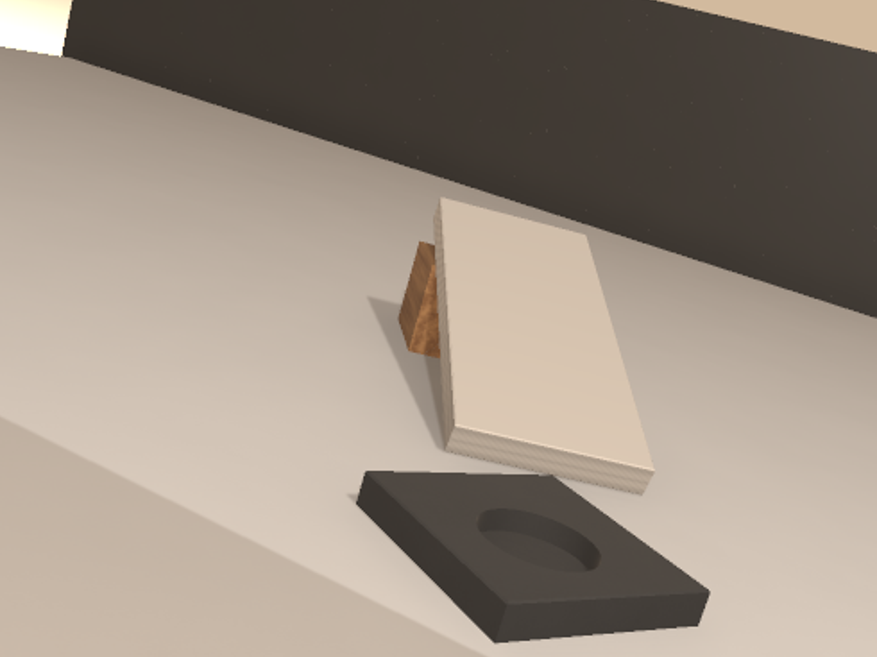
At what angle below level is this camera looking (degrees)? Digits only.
13

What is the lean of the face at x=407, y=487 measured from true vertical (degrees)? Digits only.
90

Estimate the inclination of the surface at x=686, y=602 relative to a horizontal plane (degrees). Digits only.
89

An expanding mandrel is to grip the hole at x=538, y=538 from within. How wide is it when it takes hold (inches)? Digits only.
1.2

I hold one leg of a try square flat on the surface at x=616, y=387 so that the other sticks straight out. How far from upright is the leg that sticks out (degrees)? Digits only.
18

